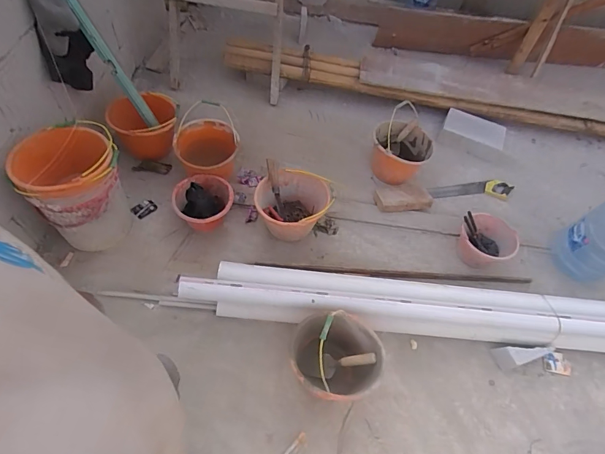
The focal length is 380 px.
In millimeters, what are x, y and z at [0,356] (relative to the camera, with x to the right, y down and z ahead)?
(-166, 71, 211)

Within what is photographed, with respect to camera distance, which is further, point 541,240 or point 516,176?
point 516,176

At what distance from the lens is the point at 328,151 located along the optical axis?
2.47 m

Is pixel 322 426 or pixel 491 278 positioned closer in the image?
pixel 322 426

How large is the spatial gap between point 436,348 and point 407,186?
0.89m

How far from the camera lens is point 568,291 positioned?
1741 millimetres

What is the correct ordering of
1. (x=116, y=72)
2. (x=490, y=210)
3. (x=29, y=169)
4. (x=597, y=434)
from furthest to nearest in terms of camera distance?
(x=490, y=210) → (x=116, y=72) → (x=597, y=434) → (x=29, y=169)

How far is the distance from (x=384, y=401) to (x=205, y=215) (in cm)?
107.6

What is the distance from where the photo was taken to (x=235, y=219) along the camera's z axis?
1962 millimetres

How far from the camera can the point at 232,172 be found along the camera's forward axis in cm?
217.9

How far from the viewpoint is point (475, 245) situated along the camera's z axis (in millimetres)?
1875

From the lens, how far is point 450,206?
212.7 cm

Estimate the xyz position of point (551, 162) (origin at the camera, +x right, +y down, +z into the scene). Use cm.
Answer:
(157.2, -40.9, 242.6)

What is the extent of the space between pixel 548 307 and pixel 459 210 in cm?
67.9

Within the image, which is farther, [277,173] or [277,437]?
[277,173]

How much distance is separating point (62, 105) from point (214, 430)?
1.56m

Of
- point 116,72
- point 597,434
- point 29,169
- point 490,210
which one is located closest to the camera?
point 29,169

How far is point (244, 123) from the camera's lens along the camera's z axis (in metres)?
2.79

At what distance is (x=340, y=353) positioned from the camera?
147.1cm

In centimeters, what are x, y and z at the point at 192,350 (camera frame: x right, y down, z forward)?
(-43.3, 48.5, 151.4)

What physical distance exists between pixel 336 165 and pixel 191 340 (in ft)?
4.16

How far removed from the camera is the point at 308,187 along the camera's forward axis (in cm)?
187.6

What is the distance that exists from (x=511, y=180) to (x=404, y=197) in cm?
72.4
